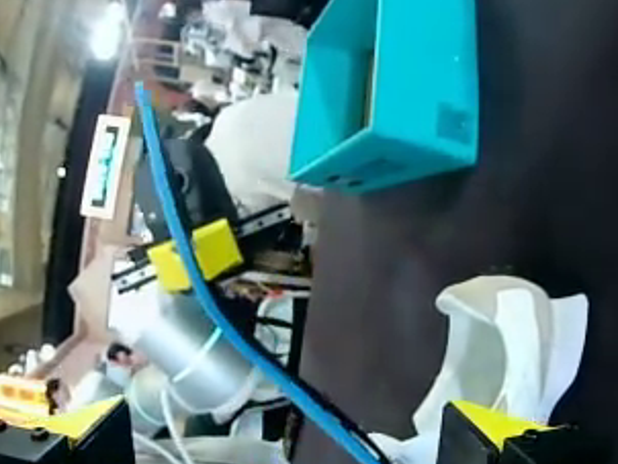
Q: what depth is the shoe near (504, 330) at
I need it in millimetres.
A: Approx. 277 mm
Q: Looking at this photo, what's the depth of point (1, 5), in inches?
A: Approx. 176.0 in
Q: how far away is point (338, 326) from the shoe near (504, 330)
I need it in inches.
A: Approx. 22.1 in
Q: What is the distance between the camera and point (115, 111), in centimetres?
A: Approx. 607.3 cm
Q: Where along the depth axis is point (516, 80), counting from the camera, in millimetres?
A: Approx. 412 mm
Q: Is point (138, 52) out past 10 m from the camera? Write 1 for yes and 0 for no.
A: 0
